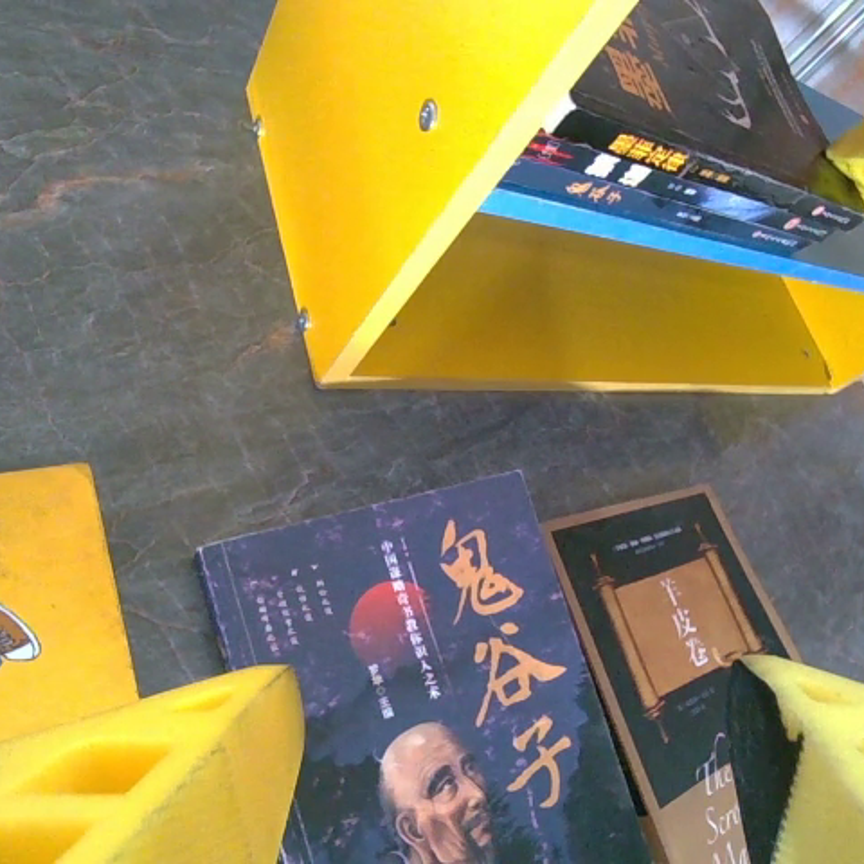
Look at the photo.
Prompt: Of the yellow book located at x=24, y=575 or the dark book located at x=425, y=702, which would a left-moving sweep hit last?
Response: the yellow book

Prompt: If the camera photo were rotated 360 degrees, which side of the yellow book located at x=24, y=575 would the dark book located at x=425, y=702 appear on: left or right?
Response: right

